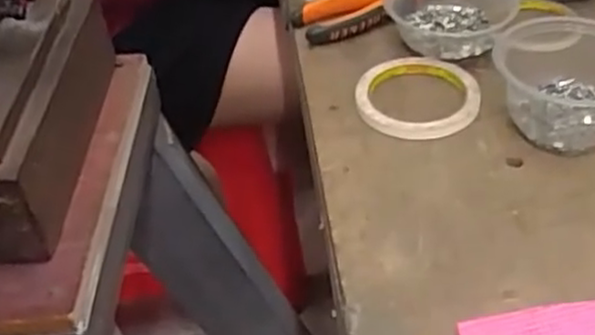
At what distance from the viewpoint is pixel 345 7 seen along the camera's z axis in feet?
2.162

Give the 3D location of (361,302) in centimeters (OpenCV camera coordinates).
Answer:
(3.9, 8.0, 44.3)

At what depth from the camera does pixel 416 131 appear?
0.538 meters

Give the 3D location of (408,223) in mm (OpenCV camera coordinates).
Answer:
(73, 37, 479)

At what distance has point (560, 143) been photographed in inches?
19.94

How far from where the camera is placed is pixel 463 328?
400mm

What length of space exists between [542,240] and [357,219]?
0.121 metres

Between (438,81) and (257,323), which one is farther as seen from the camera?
(257,323)

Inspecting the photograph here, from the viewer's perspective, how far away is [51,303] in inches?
20.31

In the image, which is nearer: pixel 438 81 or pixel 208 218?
pixel 438 81

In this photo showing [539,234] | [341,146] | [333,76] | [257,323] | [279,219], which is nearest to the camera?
[539,234]

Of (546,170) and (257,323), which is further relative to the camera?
(257,323)

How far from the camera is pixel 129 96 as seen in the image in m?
0.682

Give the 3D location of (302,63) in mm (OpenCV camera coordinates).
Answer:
(5, -88, 623)

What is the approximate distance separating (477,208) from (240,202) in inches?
30.62

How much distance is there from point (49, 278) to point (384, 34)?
1.036ft

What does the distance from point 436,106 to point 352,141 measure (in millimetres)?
73

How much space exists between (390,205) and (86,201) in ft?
0.739

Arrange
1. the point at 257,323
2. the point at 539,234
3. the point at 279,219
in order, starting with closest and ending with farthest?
the point at 539,234 → the point at 257,323 → the point at 279,219

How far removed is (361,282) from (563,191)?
0.156m

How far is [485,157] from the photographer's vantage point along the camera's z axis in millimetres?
516

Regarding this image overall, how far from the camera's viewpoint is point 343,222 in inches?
19.16

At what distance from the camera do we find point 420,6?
2.172 ft
